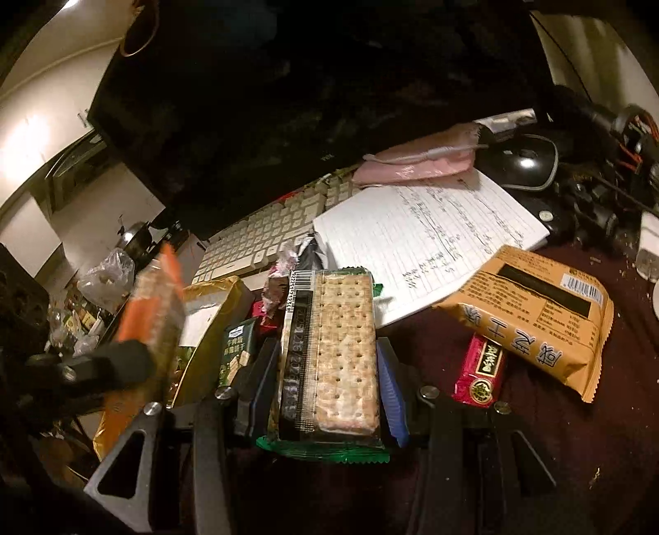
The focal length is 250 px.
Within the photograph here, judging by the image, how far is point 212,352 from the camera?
22.7 cm

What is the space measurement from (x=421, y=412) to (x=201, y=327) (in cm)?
32.9

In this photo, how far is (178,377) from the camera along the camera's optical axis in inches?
8.52

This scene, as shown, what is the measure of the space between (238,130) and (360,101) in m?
0.178

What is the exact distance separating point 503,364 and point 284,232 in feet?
0.945

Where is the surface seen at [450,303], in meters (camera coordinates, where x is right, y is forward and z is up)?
(0.061, 0.115, -0.012)

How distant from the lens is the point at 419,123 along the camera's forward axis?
263 millimetres

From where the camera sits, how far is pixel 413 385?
8.2 centimetres

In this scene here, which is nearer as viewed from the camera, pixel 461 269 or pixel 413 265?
pixel 461 269

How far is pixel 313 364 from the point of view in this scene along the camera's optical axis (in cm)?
10.6

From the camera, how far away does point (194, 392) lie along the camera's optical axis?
196mm

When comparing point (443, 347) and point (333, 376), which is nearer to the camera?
point (333, 376)

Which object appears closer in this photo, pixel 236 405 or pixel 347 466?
pixel 236 405

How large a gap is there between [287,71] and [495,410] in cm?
36.1

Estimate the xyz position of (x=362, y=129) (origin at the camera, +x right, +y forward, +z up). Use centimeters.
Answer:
(4.5, 28.7, 19.3)

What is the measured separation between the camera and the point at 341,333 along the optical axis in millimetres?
115

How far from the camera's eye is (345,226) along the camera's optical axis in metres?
0.251

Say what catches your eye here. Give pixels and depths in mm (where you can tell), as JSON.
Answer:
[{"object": "tan snack bag", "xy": [536, 317], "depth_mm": 83}, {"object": "written notepad", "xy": [433, 243], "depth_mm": 185}, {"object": "orange cracker pack", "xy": [155, 296]}, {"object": "small red pack", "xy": [482, 371], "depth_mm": 98}, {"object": "green-edged cracker pack", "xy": [334, 354], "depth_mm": 108}]
